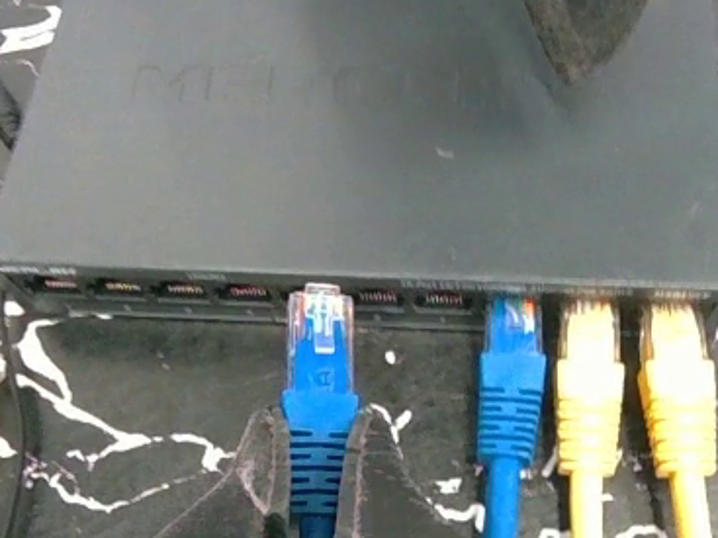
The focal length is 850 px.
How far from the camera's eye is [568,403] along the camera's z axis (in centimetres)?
16.5

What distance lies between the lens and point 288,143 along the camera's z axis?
189 millimetres

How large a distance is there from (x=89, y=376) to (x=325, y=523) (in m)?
0.098

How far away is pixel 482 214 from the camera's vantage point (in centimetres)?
17.7

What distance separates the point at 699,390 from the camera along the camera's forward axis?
16.2cm

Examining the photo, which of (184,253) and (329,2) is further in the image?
(329,2)

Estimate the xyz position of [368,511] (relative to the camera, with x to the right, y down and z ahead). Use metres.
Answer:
(0.001, 0.028, 0.095)

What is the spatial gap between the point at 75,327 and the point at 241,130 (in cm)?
6.1

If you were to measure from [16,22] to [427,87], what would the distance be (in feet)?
0.435

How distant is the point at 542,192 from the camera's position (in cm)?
17.8

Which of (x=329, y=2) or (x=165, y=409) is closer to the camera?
(x=165, y=409)

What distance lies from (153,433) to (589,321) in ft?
0.317

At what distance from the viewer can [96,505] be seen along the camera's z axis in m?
0.178

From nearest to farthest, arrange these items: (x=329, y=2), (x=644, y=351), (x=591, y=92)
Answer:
(x=644, y=351), (x=591, y=92), (x=329, y=2)

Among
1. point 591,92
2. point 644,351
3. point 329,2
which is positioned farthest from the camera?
point 329,2

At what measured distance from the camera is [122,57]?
207 millimetres

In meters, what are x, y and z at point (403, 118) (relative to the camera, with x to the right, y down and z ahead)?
(0.010, -0.033, 0.190)

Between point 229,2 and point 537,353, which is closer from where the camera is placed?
point 537,353

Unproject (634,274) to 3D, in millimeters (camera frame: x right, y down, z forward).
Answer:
(54, 1, 167)

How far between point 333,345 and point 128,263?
0.054m

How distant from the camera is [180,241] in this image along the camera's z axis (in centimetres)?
18.0

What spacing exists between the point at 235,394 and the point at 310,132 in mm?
60

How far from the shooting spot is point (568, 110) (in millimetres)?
188
